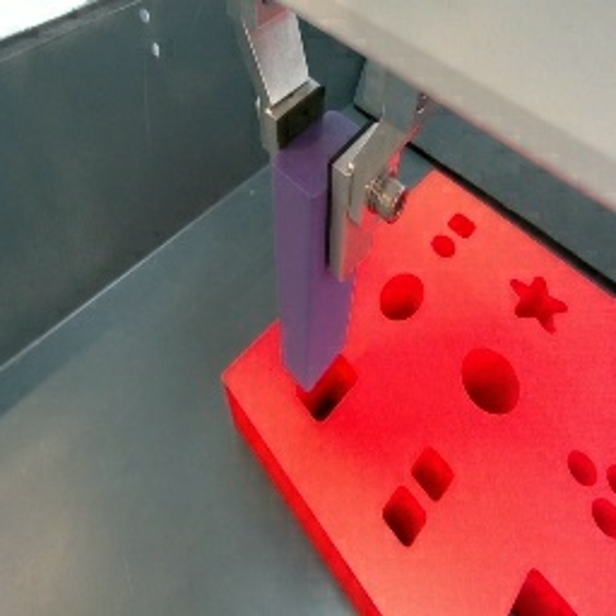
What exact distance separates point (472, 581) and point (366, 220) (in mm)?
145

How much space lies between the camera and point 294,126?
0.13 meters

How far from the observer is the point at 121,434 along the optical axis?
0.27m

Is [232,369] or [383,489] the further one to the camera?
[232,369]

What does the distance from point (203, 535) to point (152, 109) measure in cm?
25.4

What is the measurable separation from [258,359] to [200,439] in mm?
69

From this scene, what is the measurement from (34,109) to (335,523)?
0.942 feet

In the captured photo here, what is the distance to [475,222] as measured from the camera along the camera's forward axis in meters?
0.29

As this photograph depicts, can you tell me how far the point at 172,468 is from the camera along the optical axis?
25.7cm

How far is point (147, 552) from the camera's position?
0.23 m

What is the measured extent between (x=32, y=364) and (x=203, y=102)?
0.720 feet

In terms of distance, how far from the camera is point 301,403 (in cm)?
22.5

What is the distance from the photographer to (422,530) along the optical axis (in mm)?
191

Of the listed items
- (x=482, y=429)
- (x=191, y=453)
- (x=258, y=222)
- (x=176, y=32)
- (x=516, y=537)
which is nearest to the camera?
(x=516, y=537)

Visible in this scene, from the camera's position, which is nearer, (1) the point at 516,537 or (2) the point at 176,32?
(1) the point at 516,537

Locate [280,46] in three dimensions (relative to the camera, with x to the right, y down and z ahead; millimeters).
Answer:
(-7, -63, 119)

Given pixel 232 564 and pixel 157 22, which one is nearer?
pixel 232 564

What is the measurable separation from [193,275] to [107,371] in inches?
3.67

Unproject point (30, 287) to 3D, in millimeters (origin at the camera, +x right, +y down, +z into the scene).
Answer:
(-214, -12, 293)

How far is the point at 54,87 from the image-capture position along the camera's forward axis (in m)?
0.27

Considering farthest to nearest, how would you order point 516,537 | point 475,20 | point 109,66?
point 109,66, point 516,537, point 475,20

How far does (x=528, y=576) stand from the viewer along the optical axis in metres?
0.19

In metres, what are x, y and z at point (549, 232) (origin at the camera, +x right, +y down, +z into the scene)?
(0.230, -0.052, 0.344)
